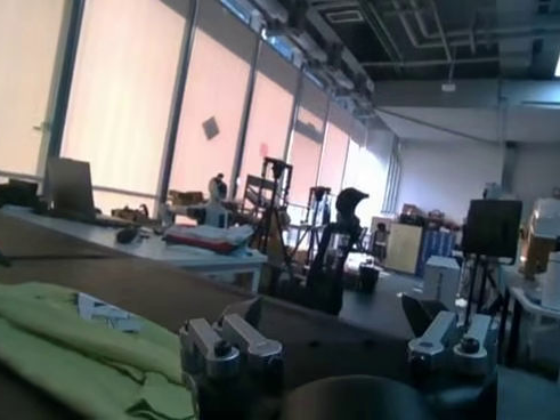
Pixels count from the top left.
From the lens, point column 511, row 247 is about 194 centimeters away.
From point column 3, row 131 to point column 143, row 229 it is 250 centimeters.
The depth at point column 97, row 88 is 387 centimeters.
Relative to the camera, point column 143, row 229 sits at a depth of 167 centimeters.
Seen from the camera, of point column 116, row 45 and point column 102, row 216 the further one is point column 116, row 45.
Point column 3, row 131 is at a depth of 334 centimeters.
Point column 102, row 216 and point column 511, row 247 are 208 centimeters apart.
